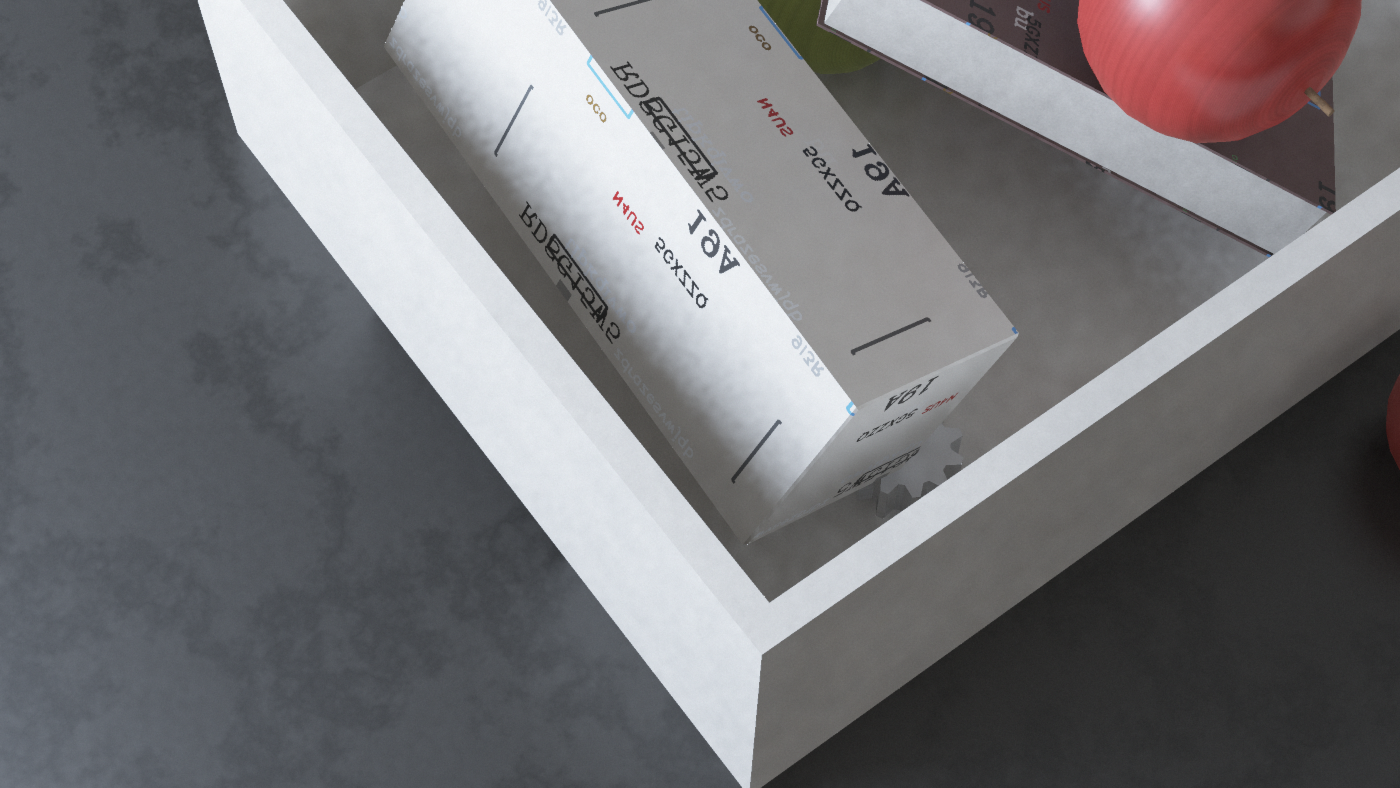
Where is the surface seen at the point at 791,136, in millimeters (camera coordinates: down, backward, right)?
(-76, -686, 27)

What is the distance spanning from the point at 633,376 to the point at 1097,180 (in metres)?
0.202

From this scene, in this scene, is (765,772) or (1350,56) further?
(1350,56)

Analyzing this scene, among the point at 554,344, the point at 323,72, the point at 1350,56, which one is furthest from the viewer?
the point at 1350,56

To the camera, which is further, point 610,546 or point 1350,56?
point 1350,56

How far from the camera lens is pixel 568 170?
695mm

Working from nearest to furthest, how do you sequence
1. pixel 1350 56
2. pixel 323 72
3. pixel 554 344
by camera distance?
1. pixel 554 344
2. pixel 323 72
3. pixel 1350 56

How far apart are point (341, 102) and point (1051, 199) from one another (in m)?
0.260

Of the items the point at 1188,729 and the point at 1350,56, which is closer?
the point at 1188,729

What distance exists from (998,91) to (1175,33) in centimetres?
7.7

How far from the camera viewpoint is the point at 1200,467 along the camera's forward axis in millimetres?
754

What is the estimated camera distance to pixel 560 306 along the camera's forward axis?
782mm

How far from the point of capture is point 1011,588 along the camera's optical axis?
2.351 ft

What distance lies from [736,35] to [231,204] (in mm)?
206

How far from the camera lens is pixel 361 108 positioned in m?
0.678

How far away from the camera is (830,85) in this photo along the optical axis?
32.46 inches

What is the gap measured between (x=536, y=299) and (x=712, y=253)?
138mm

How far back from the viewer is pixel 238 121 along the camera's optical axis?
2.635 ft

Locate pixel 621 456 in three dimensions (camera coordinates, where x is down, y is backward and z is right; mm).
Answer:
(17, -626, -21)

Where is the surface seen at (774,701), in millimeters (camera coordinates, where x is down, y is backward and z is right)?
(86, -643, 21)

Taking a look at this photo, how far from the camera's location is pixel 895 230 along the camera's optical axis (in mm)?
682

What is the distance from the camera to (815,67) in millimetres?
800

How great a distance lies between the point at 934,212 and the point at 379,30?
0.203 meters
